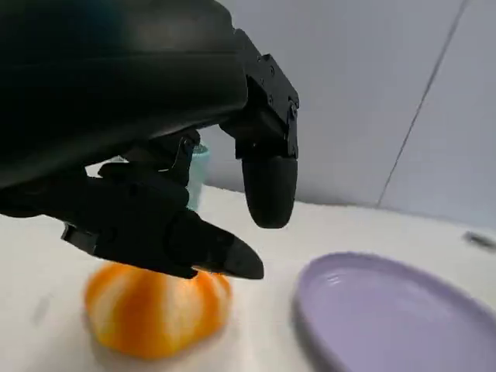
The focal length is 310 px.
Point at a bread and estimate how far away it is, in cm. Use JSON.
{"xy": [156, 314], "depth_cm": 22.2}
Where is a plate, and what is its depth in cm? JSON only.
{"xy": [395, 318], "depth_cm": 29.6}
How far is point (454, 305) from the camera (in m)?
0.310
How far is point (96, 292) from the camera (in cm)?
23.2
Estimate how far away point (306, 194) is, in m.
0.605
